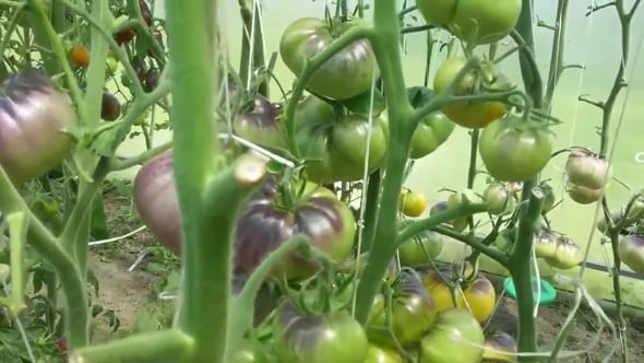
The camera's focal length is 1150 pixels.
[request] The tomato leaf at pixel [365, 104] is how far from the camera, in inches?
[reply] 36.5 in
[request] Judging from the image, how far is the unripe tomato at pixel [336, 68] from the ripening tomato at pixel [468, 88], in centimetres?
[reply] 10.1 cm
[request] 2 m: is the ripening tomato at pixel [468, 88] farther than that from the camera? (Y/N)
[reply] N
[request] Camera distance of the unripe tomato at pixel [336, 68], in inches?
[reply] 34.4 in
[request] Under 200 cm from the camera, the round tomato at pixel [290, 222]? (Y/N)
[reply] Y
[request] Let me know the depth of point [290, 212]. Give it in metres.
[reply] 0.818 m
